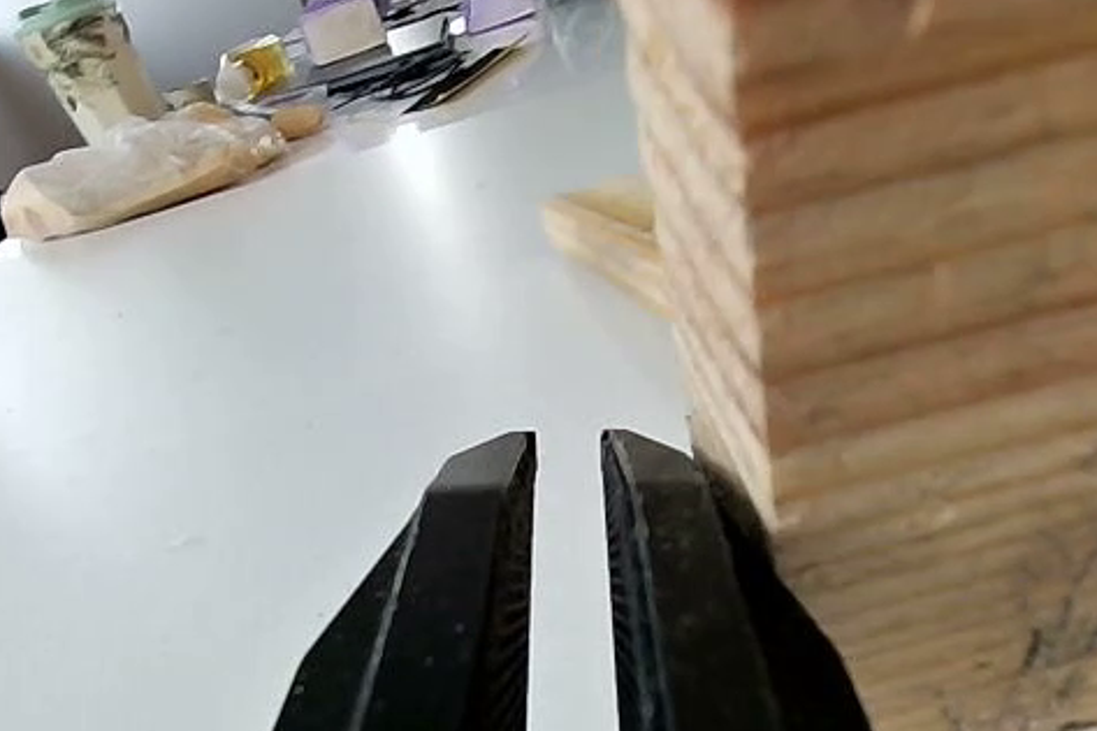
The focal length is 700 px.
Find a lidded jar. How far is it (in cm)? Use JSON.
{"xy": [84, 45], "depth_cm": 58.2}
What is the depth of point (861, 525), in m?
0.068
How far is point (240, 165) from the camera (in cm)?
54.8
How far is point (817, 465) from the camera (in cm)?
6.4
